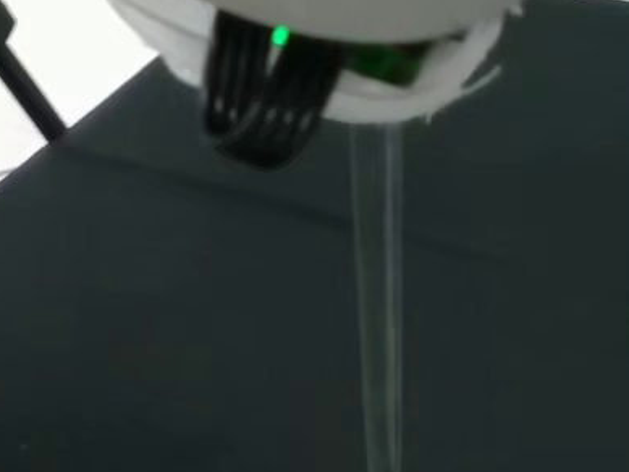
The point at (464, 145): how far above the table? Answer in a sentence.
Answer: Measured up from the table, the point at (464, 145) is at 0.0 in.
